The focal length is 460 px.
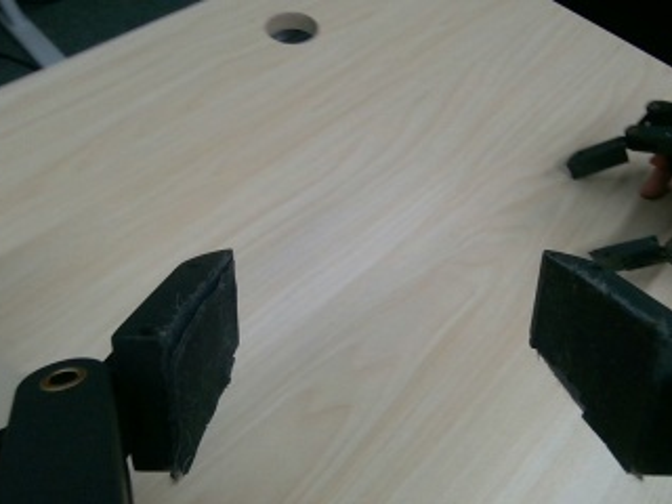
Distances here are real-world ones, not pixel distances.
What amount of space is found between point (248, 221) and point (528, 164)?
0.734ft

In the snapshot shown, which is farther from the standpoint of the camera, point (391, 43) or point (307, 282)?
point (391, 43)

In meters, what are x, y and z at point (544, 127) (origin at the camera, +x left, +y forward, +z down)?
(-0.178, 0.382, -0.106)

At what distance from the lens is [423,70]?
1.339ft

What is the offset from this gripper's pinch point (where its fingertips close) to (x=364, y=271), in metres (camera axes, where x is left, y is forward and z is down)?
(-0.006, 0.188, 0.006)

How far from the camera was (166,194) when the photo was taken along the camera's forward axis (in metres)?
0.324

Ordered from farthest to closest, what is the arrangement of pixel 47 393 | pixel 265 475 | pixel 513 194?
pixel 513 194 > pixel 265 475 > pixel 47 393

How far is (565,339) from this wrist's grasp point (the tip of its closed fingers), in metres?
0.042

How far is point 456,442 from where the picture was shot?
0.252 meters

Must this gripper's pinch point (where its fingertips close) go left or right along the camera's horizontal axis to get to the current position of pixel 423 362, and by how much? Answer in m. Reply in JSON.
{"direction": "right", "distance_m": 0.040}

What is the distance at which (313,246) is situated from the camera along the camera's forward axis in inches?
12.15

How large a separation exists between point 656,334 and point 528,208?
0.290 m

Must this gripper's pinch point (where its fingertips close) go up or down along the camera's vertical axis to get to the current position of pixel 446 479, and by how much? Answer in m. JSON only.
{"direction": "down", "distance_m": 0.115}

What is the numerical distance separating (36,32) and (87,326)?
1.427m

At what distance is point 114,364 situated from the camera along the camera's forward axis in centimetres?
6.9

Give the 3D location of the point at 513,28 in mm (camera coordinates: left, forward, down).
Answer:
(-177, 448, -223)

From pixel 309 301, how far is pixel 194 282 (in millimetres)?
206

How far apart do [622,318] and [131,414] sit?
81mm

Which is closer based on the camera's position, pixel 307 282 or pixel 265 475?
pixel 265 475

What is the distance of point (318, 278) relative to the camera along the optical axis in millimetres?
297

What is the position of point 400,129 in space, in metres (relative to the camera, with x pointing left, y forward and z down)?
(-0.052, 0.371, -0.100)

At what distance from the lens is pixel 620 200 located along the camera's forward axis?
347 millimetres

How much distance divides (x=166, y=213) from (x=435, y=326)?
7.71 inches

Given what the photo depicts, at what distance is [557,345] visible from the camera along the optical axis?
92 millimetres

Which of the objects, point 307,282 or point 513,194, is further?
point 513,194

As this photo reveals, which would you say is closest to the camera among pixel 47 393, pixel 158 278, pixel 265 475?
pixel 47 393

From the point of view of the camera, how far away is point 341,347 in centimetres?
27.4
